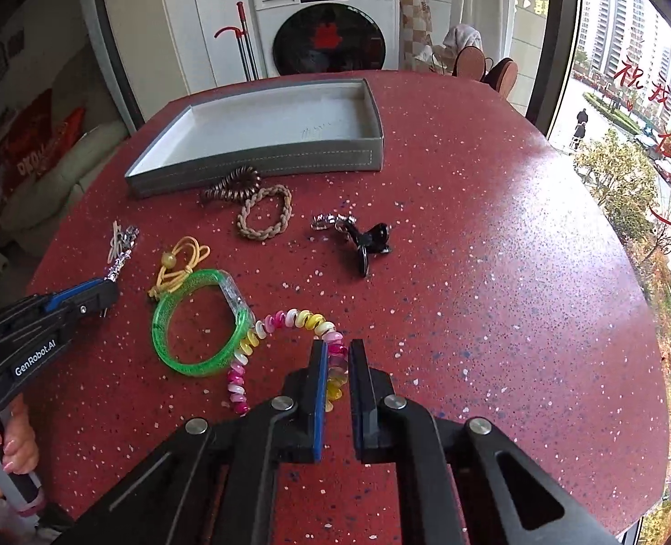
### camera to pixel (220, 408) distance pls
14.2 cm

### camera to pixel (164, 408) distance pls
14.1 cm

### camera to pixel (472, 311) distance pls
16.8 cm

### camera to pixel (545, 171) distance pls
25.8 cm

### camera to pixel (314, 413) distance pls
6.9 cm

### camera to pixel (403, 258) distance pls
19.5 cm

